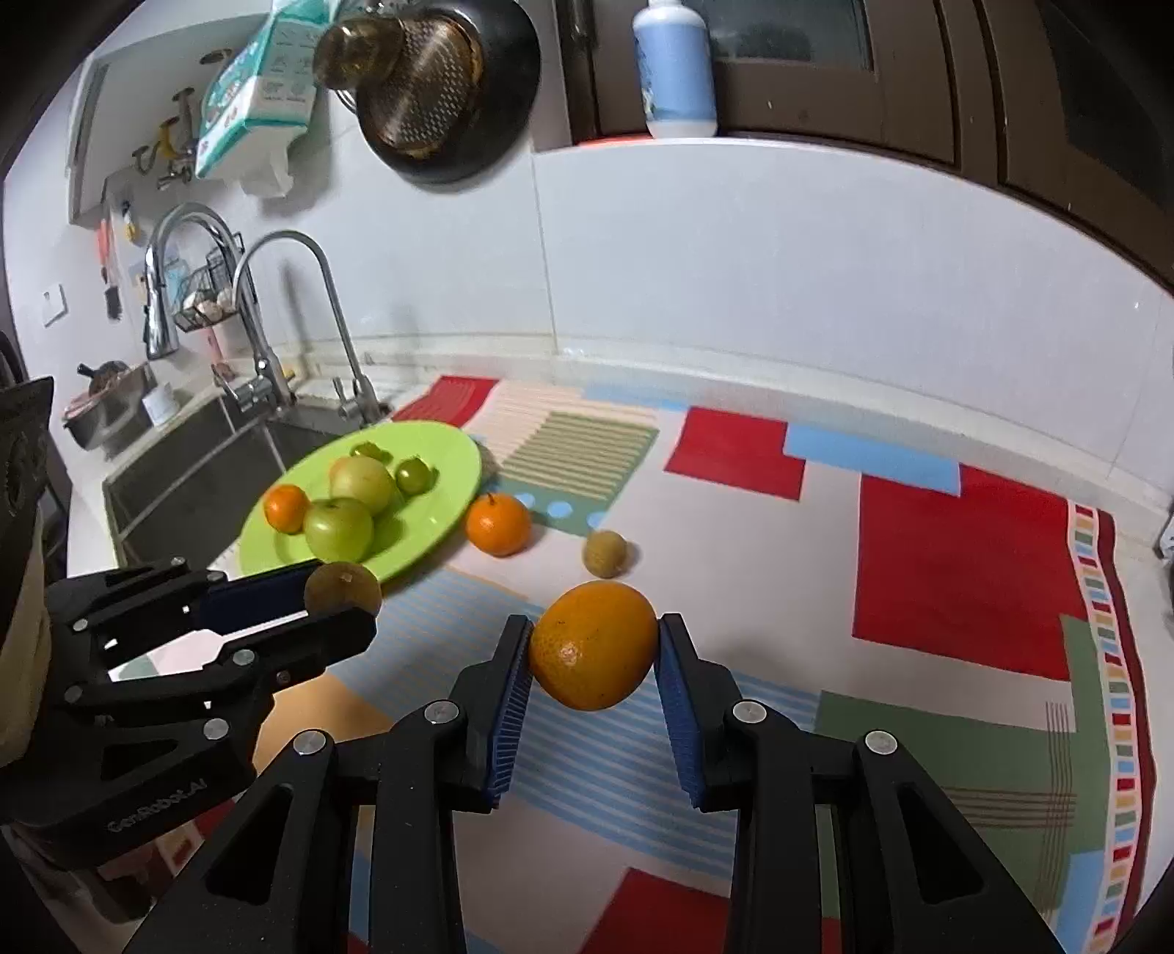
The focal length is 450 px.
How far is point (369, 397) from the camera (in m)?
0.477
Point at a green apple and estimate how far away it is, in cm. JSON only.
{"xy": [340, 528], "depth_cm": 25.6}
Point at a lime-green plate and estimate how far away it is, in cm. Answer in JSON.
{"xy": [405, 534], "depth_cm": 30.2}
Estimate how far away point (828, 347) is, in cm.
31.8
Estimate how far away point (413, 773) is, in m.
0.061
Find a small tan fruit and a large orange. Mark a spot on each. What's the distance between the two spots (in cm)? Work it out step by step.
Small tan fruit: pixel (605, 551), depth ≈ 25.5 cm
Large orange: pixel (593, 647), depth ≈ 10.2 cm
Offset across the image ≈ 1.0 cm
Depth offset = 25.5 - 10.2 = 15.3 cm
Total distance = √(offset across the image² + depth offset²) = √(1.0² + 15.3²) = 15.3 cm
